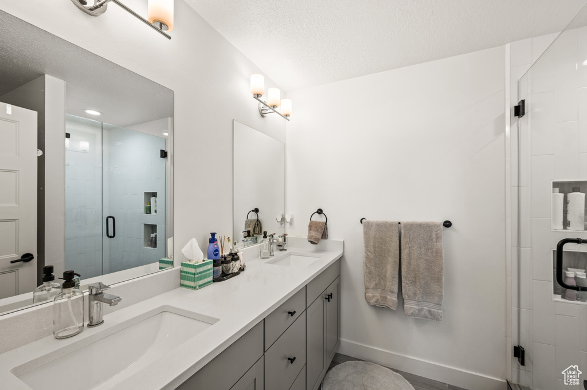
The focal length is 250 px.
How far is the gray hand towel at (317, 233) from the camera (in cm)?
218.6
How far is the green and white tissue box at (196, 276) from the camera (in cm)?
126.9
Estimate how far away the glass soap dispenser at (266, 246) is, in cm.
193.8
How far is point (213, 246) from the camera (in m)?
1.43
